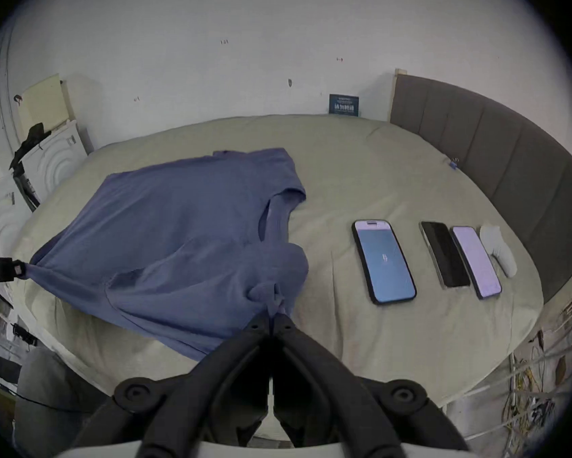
[request] Estimate the real-world distance between the point at (171, 125) and the point at (276, 205). (Unit: centimeters)
[reply] 113.0 cm
[request] Estimate the real-world distance between the point at (235, 227) and the point at (375, 201). (Unit: centimeters)
[reply] 27.0 cm
[request] Estimate the real-world distance between the point at (355, 289) and the point at (435, 256). (Unit: centimeters)
[reply] 16.9 cm
